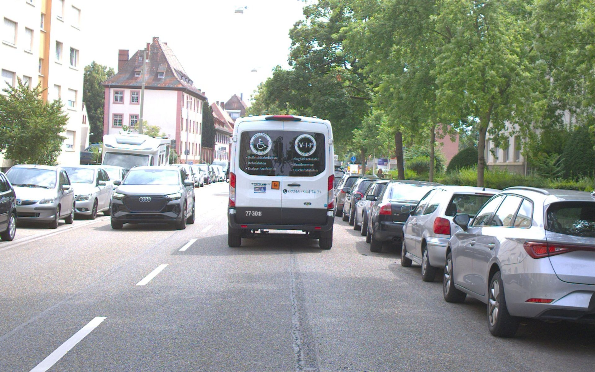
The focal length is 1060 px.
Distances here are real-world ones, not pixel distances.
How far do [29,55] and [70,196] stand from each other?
116ft

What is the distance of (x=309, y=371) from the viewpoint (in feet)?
25.9

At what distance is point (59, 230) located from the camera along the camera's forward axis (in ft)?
85.3

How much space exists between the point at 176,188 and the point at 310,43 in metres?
34.4

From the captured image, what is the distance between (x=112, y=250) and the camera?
66.0 feet

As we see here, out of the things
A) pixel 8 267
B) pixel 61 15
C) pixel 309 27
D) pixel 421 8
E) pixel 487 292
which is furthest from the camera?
pixel 61 15

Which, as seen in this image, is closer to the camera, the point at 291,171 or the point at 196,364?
the point at 196,364

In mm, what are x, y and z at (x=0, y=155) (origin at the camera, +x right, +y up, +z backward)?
(-15457, 1399, -55615)

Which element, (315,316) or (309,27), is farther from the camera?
(309,27)

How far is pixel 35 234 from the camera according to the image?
24.4m

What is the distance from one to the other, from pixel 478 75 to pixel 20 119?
85.3ft

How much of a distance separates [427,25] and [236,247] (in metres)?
18.0

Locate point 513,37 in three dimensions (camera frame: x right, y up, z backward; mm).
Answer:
(7039, 4640, -34255)

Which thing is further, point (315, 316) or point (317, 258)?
point (317, 258)

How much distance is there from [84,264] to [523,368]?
1008 cm

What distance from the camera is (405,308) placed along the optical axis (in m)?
12.1

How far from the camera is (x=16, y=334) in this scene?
383 inches

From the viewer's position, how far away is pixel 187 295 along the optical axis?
1275cm

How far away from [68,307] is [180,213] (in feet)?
50.0

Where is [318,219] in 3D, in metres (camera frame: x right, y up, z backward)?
(0.41, -0.67, -18.99)

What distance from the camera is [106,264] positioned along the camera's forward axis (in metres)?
17.3

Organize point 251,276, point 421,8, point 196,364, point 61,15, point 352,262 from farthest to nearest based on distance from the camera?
point 61,15 → point 421,8 → point 352,262 → point 251,276 → point 196,364

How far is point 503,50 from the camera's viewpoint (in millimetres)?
33747
